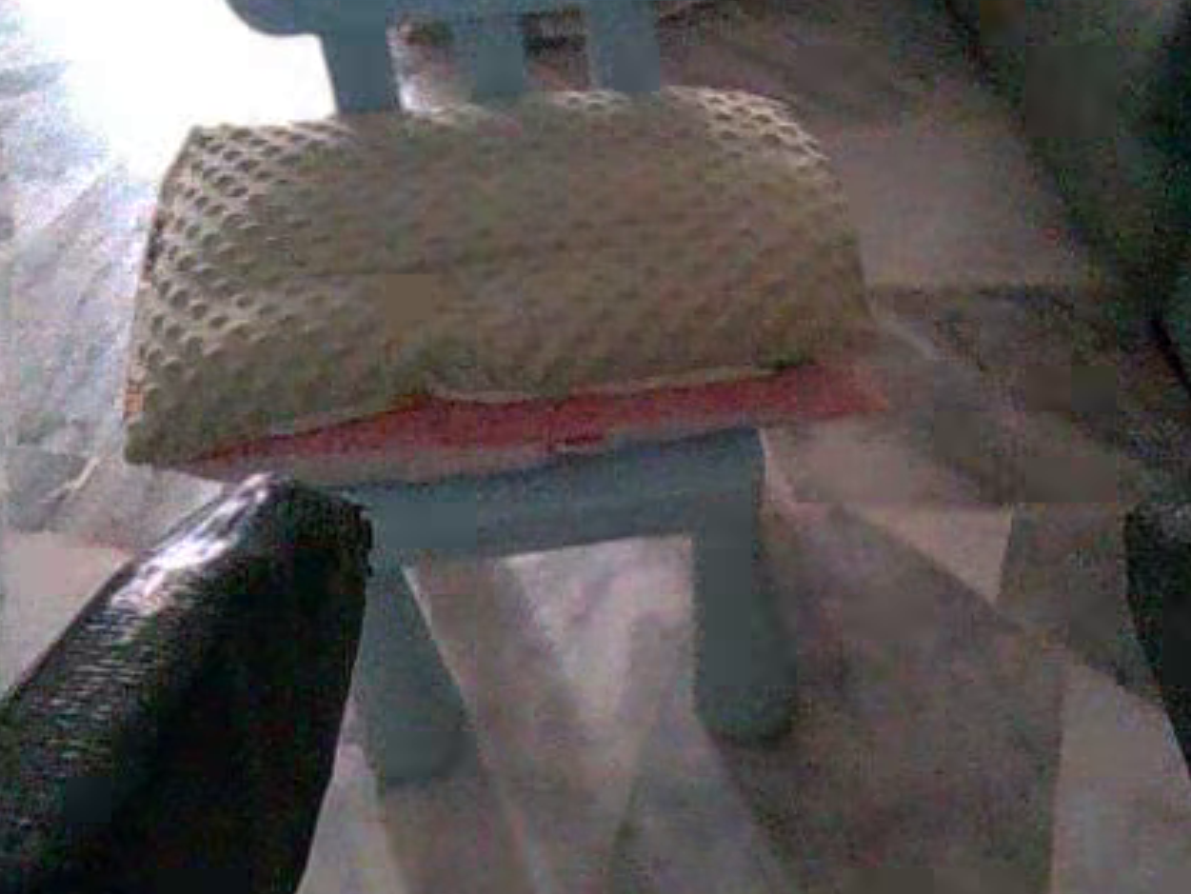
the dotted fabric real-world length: 0.416 m.
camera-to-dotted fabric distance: 0.668 m.
